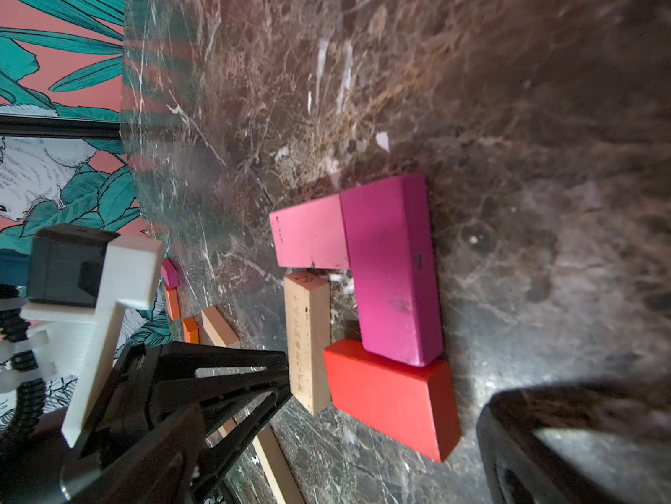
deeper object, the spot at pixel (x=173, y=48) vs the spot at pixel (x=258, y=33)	spot at pixel (x=173, y=48)
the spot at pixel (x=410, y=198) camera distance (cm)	9.1
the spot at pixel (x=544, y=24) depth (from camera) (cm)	6.7
